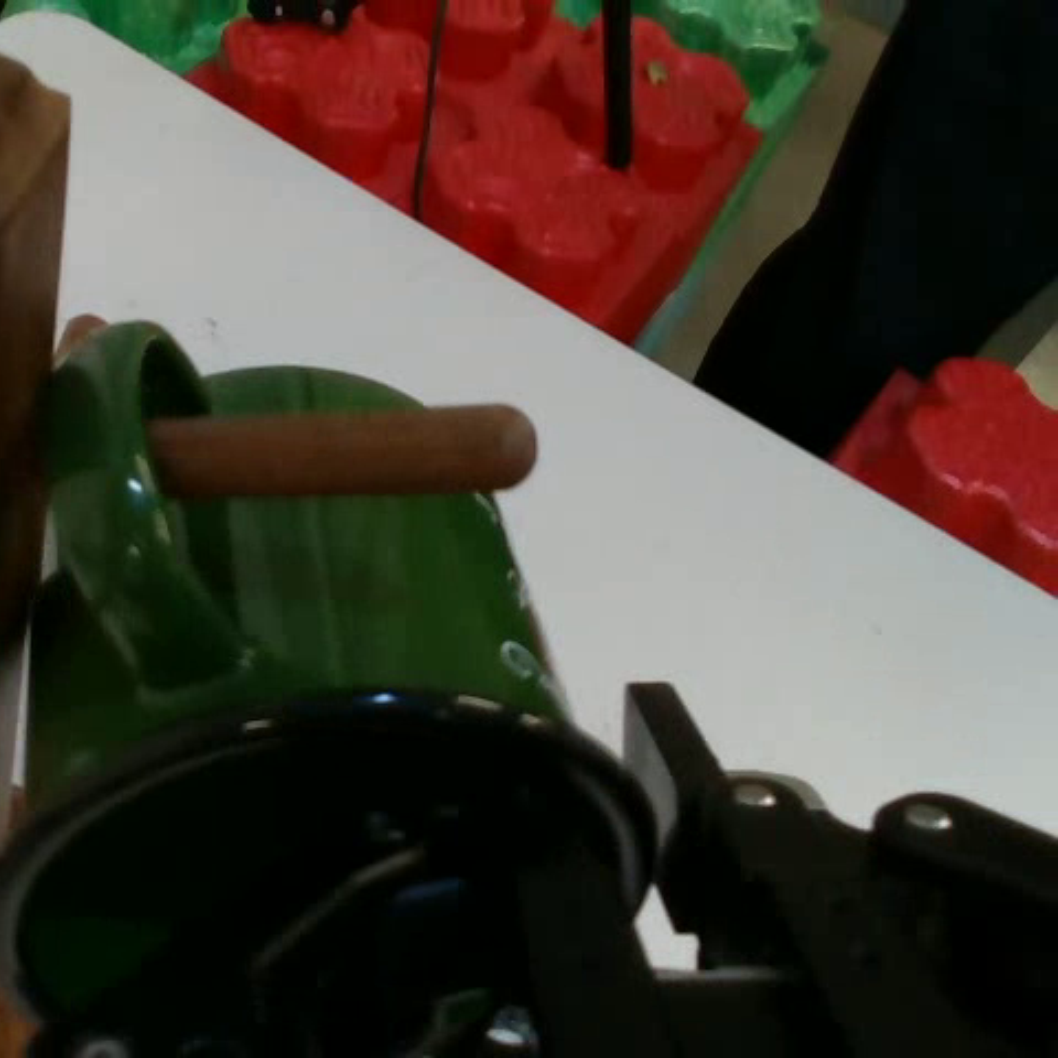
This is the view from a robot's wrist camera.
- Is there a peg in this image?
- Yes.
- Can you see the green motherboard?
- No.
